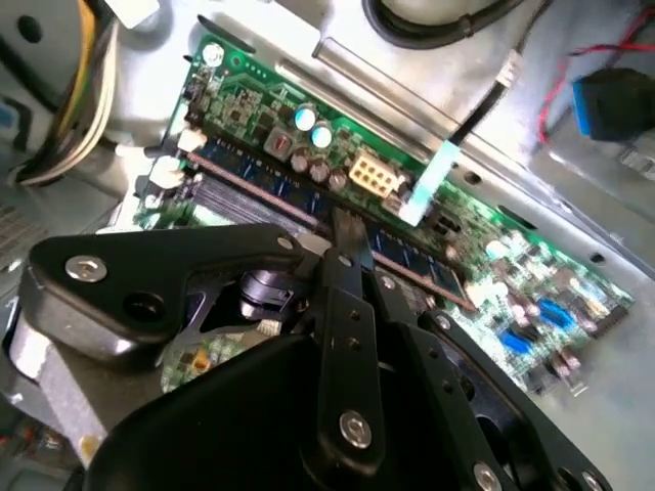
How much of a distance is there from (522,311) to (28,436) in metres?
0.269

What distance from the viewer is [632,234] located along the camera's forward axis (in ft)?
0.406

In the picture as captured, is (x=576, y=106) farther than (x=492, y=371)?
Yes

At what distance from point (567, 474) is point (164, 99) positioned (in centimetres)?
18.9

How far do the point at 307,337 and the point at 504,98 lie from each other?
14.7cm

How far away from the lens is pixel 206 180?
179 mm

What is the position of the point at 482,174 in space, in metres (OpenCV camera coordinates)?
(0.074, -0.033, 0.190)

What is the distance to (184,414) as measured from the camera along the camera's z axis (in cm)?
6.0

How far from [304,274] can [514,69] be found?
4.50 inches

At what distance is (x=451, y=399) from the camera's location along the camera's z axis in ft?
0.256

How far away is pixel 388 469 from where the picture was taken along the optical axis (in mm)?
65

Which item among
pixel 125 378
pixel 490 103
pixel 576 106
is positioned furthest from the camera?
pixel 490 103

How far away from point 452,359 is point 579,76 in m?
0.141

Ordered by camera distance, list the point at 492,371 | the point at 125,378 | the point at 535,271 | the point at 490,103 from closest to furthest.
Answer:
the point at 125,378
the point at 492,371
the point at 490,103
the point at 535,271

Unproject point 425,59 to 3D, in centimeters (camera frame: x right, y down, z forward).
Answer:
(4.2, -7.9, 17.1)

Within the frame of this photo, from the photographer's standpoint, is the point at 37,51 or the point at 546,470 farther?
the point at 37,51

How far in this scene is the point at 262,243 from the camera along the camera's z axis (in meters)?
0.109

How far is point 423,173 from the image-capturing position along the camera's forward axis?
0.166 meters

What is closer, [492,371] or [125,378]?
[125,378]

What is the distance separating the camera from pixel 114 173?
0.195 meters

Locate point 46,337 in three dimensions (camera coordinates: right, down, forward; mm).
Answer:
(-47, 15, 67)

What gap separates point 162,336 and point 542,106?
0.184 metres

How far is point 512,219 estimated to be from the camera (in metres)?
0.192
